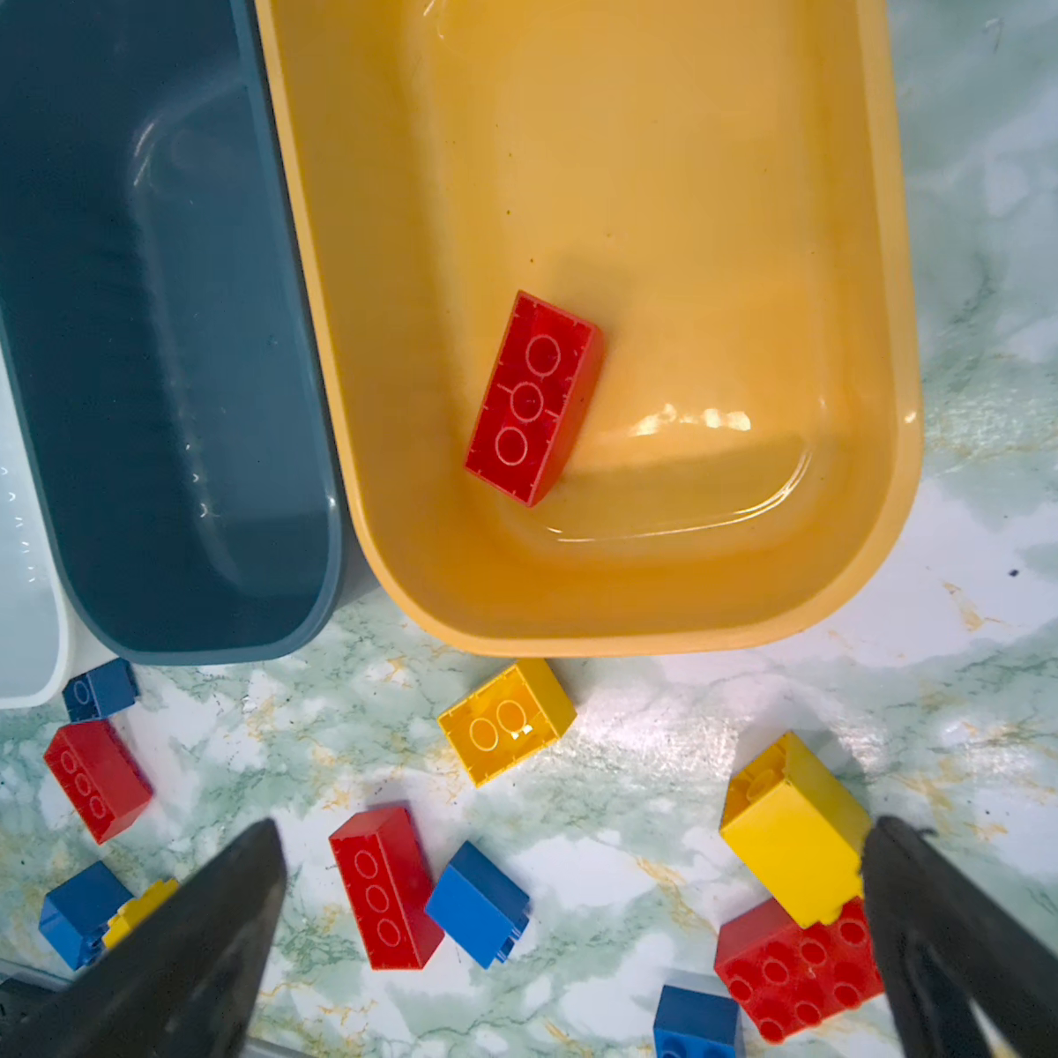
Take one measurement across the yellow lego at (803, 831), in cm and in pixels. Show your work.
Real size ≈ 4.1 cm
Edges: (755, 874), (848, 792)
Size in the image = sqrt((848 - 755)^2 + (874 - 792)^2) = 124 px
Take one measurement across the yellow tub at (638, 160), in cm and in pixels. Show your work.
Real size ≈ 16.2 cm
Edges: (318, 338), (911, 290)
Size in the image = sqrt((911 - 318)^2 + (338 - 290)^2) = 595 px
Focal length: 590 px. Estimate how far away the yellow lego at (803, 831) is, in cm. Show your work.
Depth = focal length * real size / size in the image = 590 * 4.1 / 124 = 19.5 cm
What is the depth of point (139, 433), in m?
0.287
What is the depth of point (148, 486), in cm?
28.9
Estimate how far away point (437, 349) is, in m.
0.231
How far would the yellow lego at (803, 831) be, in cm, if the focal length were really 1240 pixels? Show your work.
Depth = focal length * real size / size in the image = 1240 * 4.1 / 124 = 41.0 cm
